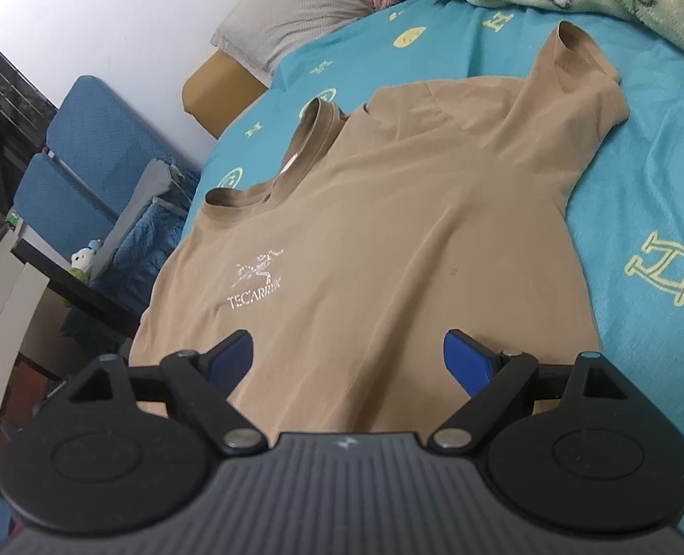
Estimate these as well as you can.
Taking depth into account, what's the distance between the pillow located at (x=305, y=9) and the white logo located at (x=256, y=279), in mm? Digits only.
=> 747
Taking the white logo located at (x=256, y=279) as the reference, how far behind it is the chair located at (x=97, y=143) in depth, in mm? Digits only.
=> 701
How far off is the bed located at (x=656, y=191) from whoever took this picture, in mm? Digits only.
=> 154
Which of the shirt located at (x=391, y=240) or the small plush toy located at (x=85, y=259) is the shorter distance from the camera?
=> shirt
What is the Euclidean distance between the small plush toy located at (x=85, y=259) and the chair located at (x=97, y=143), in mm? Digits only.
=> 432
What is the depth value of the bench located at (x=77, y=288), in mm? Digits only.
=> 686
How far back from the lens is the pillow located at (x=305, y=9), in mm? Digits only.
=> 692
